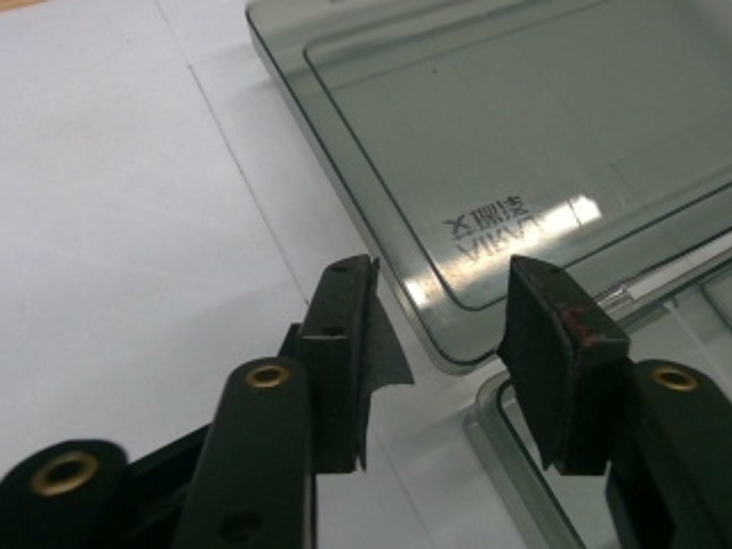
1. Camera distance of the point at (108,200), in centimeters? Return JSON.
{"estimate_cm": 16.2}
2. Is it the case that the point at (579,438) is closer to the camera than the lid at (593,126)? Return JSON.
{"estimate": true}
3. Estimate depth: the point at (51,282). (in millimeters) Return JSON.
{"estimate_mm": 150}
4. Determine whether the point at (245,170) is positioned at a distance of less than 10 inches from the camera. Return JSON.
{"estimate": true}
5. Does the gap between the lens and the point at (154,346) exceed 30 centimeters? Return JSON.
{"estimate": false}
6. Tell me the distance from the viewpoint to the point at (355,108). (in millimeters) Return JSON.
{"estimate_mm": 179}
